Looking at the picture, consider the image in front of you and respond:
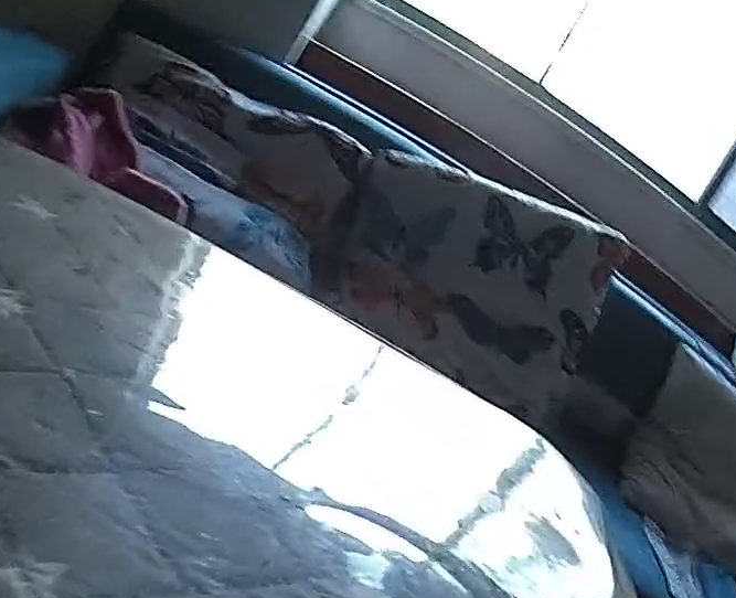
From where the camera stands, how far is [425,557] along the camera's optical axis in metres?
0.340

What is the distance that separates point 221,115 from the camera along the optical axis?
1679mm

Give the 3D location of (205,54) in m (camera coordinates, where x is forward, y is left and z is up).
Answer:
(1.765, 0.336, 0.557)

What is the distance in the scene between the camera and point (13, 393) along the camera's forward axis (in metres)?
0.273

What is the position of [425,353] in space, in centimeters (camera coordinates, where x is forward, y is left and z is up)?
(171.9, -12.0, -11.1)

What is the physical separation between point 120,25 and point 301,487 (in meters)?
1.651

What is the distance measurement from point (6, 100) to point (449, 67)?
144.1 cm

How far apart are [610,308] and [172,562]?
179.7cm

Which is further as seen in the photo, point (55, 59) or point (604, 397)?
point (604, 397)

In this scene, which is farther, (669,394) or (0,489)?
(669,394)

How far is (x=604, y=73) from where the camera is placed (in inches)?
100.84

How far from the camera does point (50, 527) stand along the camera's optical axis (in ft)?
0.737

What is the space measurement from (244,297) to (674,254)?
2.371 metres

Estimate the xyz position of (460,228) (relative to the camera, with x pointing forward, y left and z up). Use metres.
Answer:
(1.775, -0.202, 0.155)

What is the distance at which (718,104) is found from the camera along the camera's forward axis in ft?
8.405

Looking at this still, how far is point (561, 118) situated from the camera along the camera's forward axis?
8.158 ft

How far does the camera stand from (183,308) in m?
0.421

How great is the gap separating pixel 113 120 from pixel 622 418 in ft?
4.415

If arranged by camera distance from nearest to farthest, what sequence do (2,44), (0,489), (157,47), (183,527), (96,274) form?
(0,489)
(183,527)
(96,274)
(2,44)
(157,47)

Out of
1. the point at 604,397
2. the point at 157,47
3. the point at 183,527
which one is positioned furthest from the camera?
the point at 604,397

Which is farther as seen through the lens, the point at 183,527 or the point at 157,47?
the point at 157,47

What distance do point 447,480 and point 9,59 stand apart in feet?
4.092

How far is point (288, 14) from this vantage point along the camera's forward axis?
1.859m
